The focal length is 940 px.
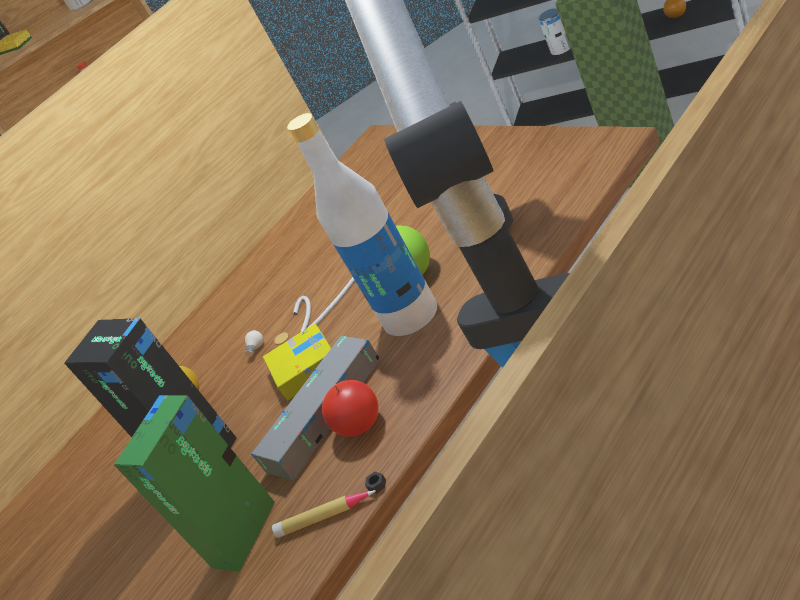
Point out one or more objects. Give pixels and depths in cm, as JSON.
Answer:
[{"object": "box", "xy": [307, 409], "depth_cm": 108.7}]

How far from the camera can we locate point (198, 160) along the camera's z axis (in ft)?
5.25

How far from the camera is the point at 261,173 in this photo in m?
1.70

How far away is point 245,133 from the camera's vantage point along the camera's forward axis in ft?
5.45

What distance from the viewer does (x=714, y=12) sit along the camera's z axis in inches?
101.36

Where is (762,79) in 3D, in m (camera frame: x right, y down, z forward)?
(0.294, -0.179, 0.758)

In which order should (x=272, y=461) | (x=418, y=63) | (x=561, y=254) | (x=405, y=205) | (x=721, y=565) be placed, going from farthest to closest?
(x=405, y=205) > (x=561, y=254) > (x=272, y=461) > (x=721, y=565) > (x=418, y=63)

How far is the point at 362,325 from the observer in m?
1.23

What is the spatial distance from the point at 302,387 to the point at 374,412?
0.12 metres

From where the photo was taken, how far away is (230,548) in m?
0.98

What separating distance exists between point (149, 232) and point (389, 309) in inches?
22.93

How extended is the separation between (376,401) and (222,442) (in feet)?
0.59

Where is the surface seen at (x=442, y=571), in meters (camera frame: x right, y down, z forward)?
(0.025, 0.157, 0.540)

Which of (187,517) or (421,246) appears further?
(421,246)

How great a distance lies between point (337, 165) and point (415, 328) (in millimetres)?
235

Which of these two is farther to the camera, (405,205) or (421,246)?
(405,205)

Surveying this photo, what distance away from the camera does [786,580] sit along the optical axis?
37.60 inches

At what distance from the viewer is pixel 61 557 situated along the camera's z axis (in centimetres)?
113.6
